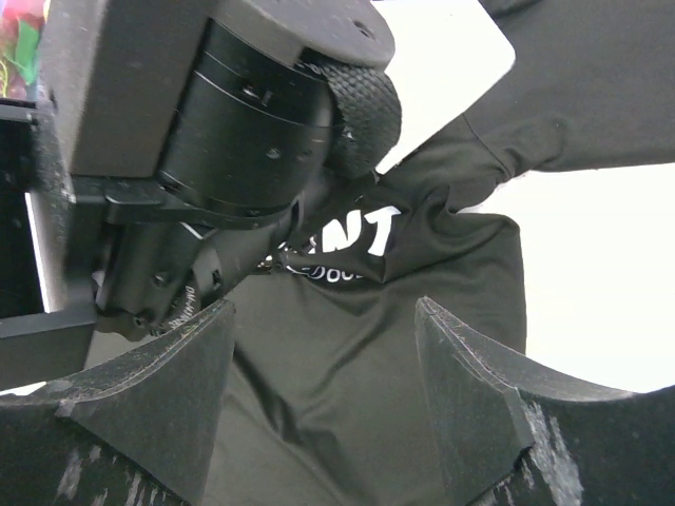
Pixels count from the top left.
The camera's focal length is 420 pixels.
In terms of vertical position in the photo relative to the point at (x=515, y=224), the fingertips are further down.
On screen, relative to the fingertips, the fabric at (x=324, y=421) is lower.
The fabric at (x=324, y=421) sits 19.5 cm from the gripper's fingertips.
